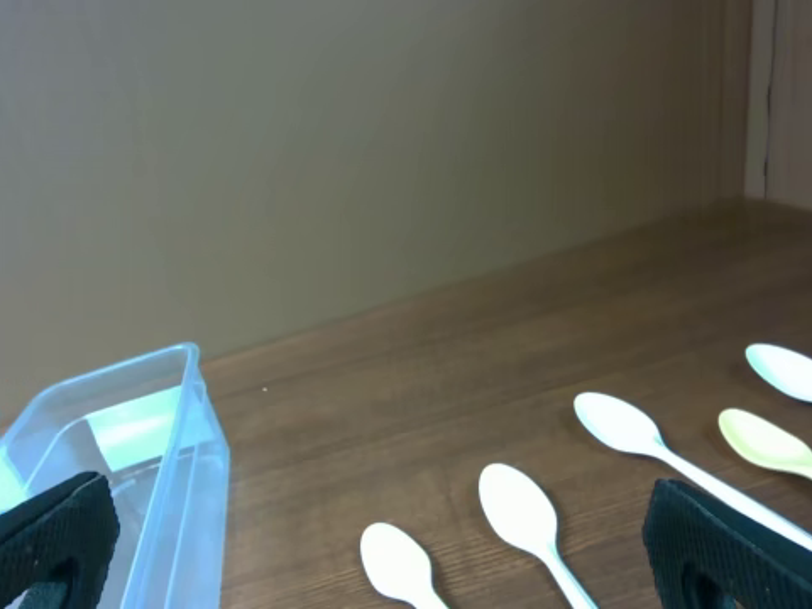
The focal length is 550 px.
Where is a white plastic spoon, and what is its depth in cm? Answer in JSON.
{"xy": [393, 555], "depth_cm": 31.2}
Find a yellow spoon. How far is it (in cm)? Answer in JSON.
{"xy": [762, 442], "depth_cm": 31.5}
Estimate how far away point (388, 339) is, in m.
0.571
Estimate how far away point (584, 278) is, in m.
0.583
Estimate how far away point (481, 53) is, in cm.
56.0
